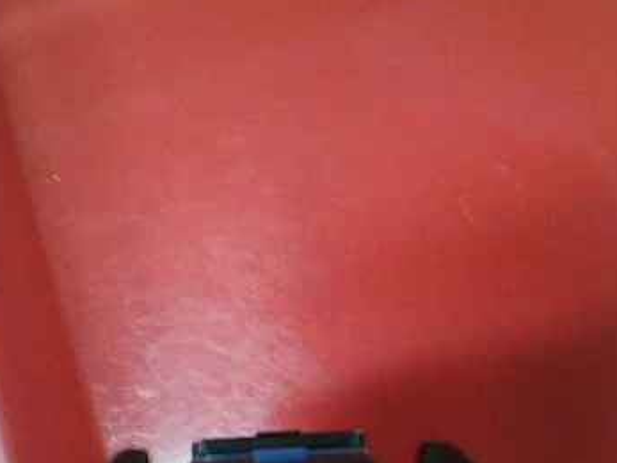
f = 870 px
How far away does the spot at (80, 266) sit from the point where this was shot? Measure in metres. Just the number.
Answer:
0.227
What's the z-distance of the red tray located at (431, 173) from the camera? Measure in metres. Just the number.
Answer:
0.230
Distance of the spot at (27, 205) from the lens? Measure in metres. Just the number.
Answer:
0.228
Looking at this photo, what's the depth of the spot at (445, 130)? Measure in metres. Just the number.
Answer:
0.233
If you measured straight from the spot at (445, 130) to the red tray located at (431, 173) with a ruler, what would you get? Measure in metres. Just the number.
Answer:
0.012
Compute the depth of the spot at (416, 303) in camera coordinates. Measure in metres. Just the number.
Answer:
0.222
